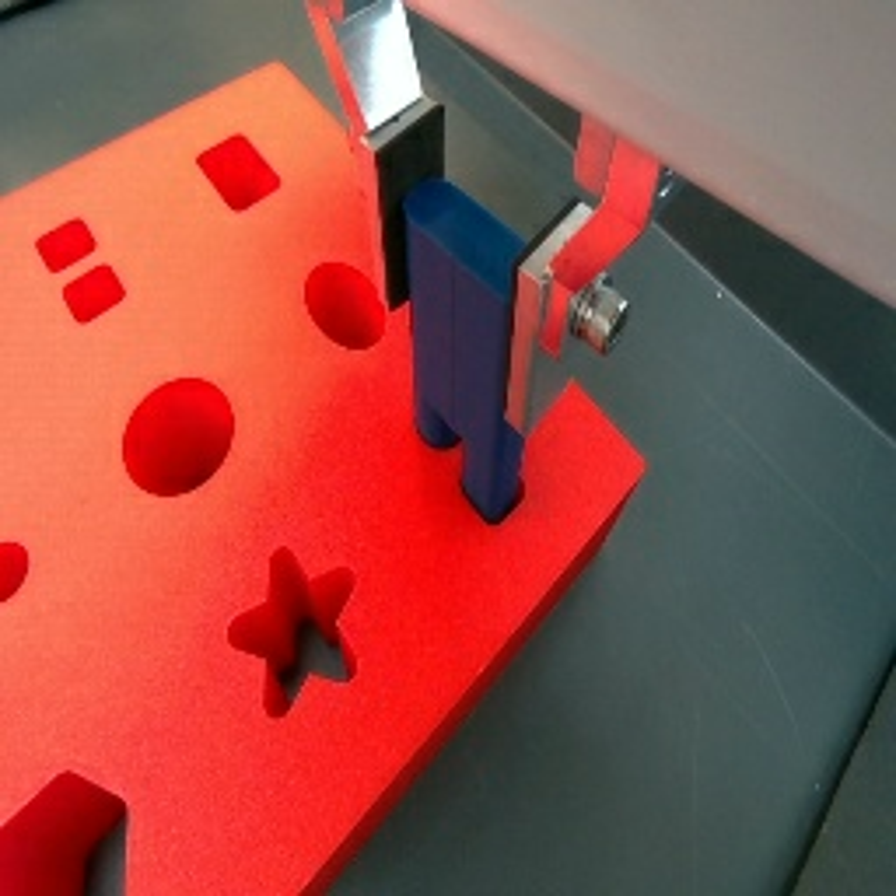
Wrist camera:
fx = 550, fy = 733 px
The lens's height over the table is two hundred eight millimetres.
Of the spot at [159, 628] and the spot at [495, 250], the spot at [159, 628] is lower.
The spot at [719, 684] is zero millimetres above the table.
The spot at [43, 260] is forty-nine millimetres above the table.
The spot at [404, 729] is fifty millimetres above the table.
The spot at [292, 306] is fifty-one millimetres above the table.
